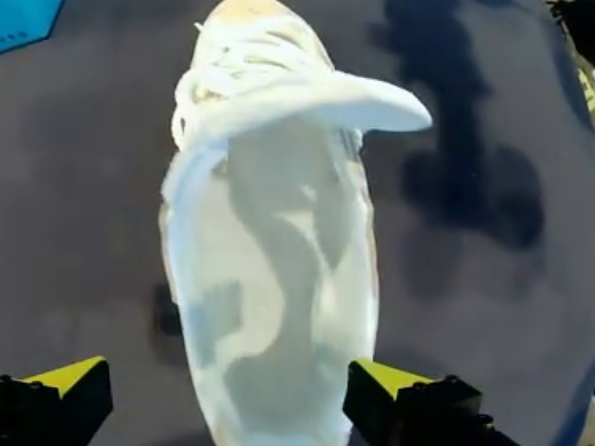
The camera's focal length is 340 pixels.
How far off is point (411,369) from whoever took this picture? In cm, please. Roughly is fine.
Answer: Approx. 23 cm.
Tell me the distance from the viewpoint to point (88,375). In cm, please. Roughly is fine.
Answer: Approx. 8 cm.
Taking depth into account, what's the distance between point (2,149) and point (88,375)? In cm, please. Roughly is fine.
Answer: Approx. 26 cm.
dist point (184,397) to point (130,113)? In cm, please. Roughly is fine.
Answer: Approx. 22 cm.
